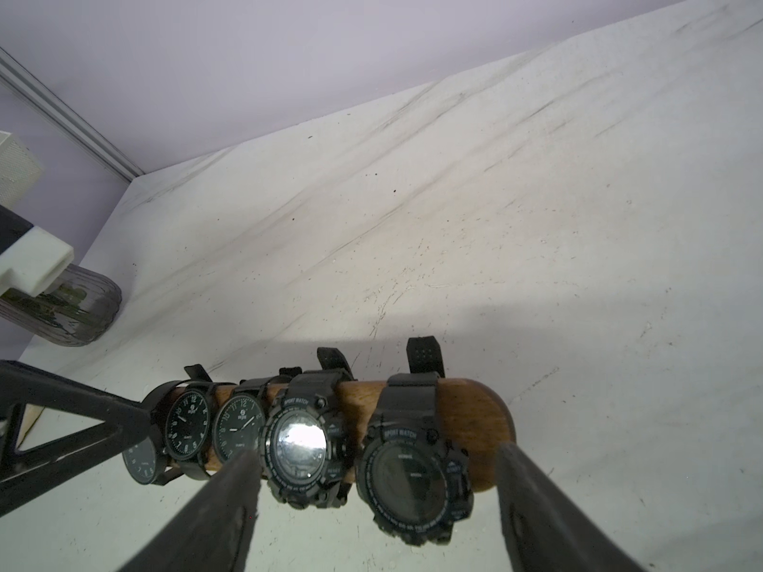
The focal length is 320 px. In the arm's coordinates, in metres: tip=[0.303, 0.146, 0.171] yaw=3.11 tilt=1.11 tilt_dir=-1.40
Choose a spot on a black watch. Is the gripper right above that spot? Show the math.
Black watch: pixel (412, 467)
Spot straight below the gripper: (425, 480)
Gap right in the picture: about -0.005 m
Gap up in the picture: about 0.005 m
Picture right, in the arm's axes = (cos(yaw), sin(yaw)) = (cos(3.11), sin(3.11)) = (-1.000, 0.032)
Picture up, in the arm's axes = (-sin(yaw), cos(yaw)) = (-0.032, -1.000)
Move = gap right * picture right + gap up * picture up = -0.005 * (-1.000, 0.032) + 0.005 * (-0.032, -1.000) = (0.005, -0.005) m
New position = tip + move = (0.303, 0.146) + (0.005, -0.005) = (0.308, 0.141) m
Distance to move = sqrt(0.005^2 + (-0.005)^2) = 0.007 m
Lined up (within 0.02 m)? 0.007 < 0.02, so yes
